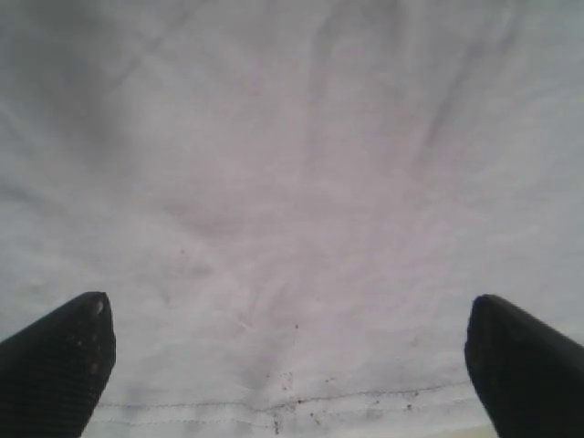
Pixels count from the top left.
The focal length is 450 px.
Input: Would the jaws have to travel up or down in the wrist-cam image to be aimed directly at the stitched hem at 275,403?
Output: down
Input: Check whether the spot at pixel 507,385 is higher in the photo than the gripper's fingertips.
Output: no
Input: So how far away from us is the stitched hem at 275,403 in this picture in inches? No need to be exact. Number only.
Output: 7
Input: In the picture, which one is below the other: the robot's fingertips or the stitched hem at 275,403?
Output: the stitched hem at 275,403
